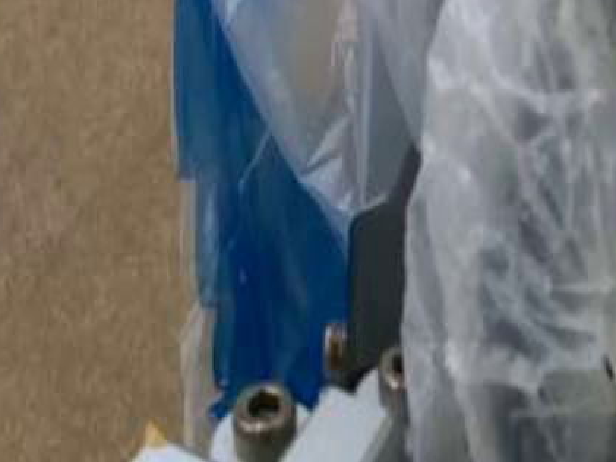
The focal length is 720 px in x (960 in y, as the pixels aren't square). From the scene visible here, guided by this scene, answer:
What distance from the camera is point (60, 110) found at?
20.25 inches

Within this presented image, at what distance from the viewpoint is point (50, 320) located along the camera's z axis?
0.47 metres

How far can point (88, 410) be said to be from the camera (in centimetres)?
45.9

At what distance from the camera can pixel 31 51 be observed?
0.52 m

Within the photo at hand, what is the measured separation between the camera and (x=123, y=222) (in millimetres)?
498

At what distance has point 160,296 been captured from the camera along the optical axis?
0.49m

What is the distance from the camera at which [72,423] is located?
17.90 inches

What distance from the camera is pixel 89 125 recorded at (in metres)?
0.51
